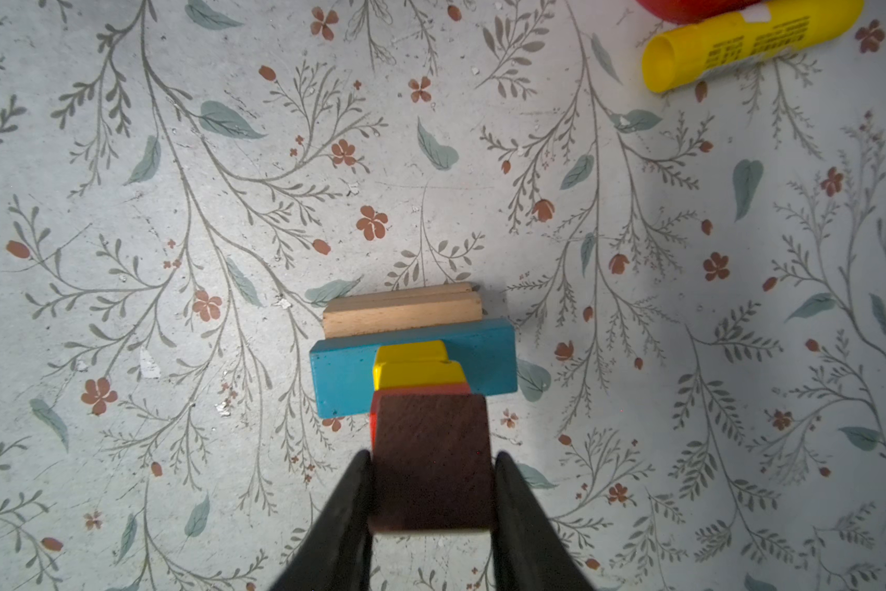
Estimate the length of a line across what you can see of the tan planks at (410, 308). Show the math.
Physical size ≈ 7.5 cm
Edges: (322, 319), (481, 300)
Apparent size = √((481 - 322)² + (319 - 300)²) = 160 px
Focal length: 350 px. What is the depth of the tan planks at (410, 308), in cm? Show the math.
Depth = focal length × physical size / apparent size = 350 × 7.5 / 160 = 16.4 cm
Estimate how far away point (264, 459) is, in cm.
19.9
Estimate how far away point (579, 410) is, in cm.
21.1
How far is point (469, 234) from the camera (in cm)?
19.2
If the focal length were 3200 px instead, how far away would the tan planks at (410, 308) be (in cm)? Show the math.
Depth = focal length × physical size / apparent size = 3200 × 7.5 / 160 = 150.0 cm
